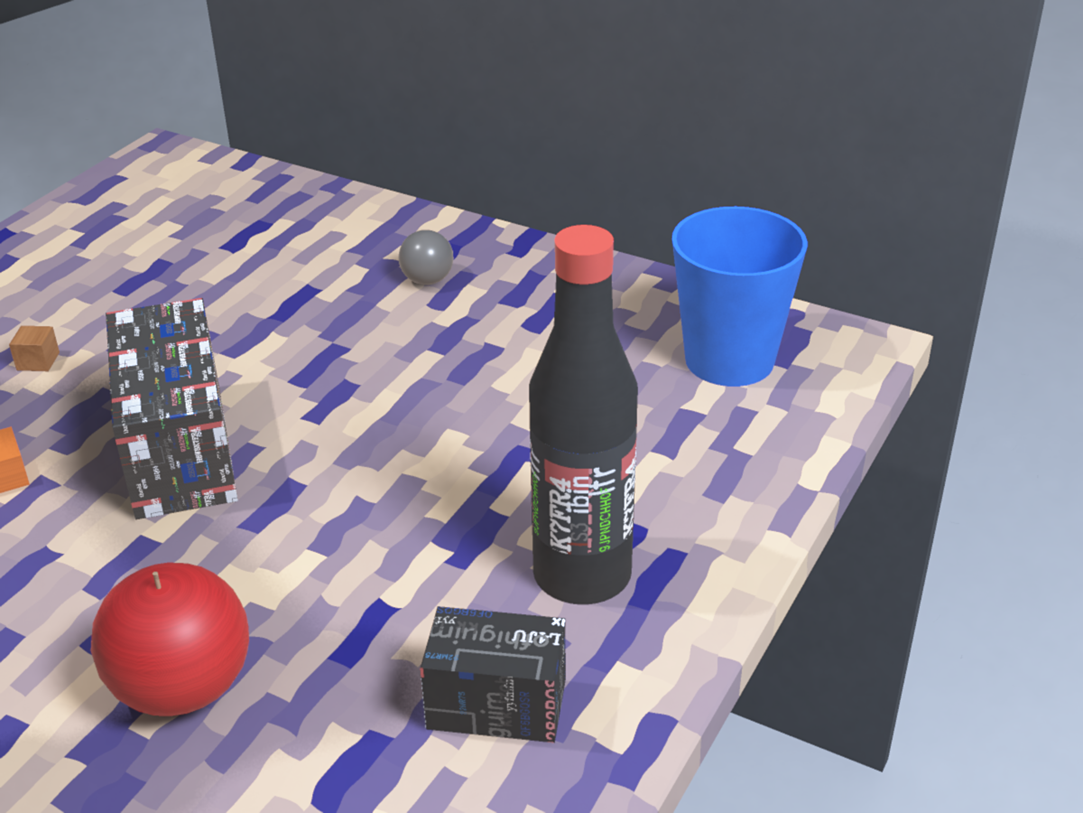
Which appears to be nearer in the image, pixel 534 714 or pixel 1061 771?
pixel 534 714

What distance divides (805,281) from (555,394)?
1.695ft

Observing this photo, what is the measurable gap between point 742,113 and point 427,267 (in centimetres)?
29.0

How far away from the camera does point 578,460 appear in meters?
0.78

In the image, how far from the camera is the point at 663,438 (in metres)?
0.97

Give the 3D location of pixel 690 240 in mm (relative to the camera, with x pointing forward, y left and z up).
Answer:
(1011, -105, 117)

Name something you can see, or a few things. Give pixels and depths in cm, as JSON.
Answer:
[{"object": "cube", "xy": [34, 348], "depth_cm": 102.8}, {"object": "cup", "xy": [735, 304], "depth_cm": 96.1}]

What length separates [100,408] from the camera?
100.5cm

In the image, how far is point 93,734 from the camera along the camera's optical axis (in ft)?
2.54

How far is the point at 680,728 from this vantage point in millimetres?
771

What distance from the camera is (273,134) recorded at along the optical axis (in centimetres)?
143.4

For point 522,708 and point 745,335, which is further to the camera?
point 745,335

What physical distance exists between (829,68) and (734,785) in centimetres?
76.6

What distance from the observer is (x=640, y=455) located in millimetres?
955

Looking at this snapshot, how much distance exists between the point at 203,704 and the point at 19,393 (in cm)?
36.2

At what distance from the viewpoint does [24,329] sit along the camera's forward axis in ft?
3.42

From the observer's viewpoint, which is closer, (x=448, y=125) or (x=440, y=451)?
(x=440, y=451)

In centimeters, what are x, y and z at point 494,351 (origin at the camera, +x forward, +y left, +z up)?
(105.3, 3.5, 4.0)
